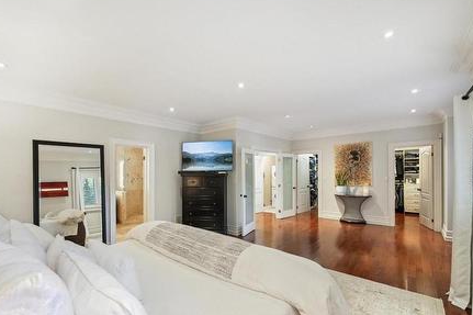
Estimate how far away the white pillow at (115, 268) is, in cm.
118.4
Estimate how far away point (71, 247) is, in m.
1.287
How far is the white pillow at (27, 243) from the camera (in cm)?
144.9
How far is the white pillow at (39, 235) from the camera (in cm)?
176.7
